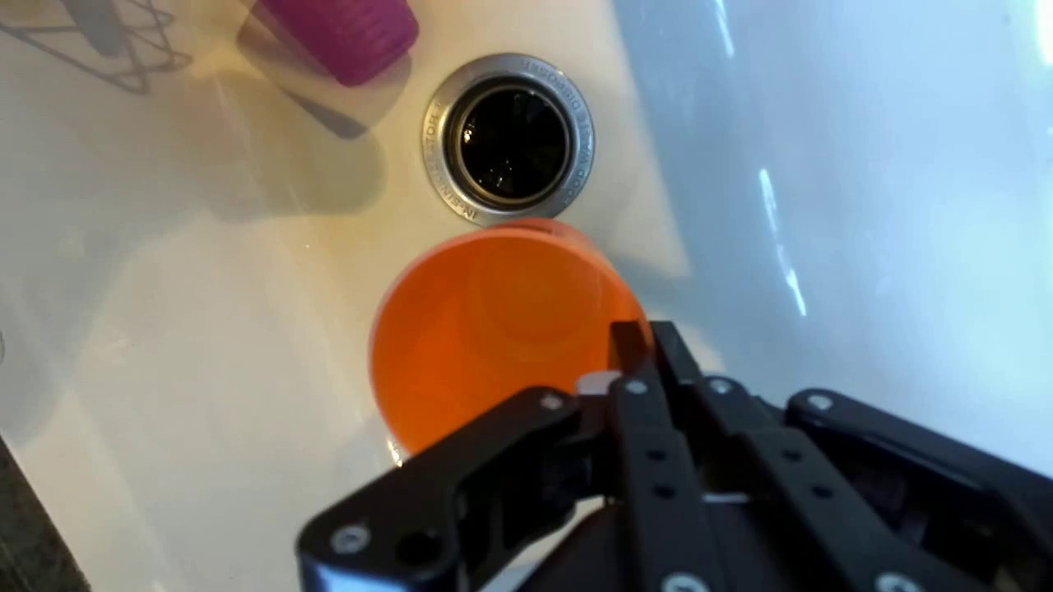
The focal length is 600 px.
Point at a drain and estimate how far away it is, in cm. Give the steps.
Location: (506, 141)
Edge pixels: (422, 148), (591, 127)
Size in pixels = √((591 − 422)² + (148 − 127)²) = 170 px
Real size ≈ 11.4 cm
Depth = focal length × real size ÷ size in pixels = 600 × 11.4 ÷ 170 = 40.2 cm
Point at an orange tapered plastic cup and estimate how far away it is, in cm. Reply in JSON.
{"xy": [498, 338], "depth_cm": 20.5}
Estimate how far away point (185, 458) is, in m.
0.292
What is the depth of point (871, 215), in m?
0.378
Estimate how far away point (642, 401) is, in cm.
12.2
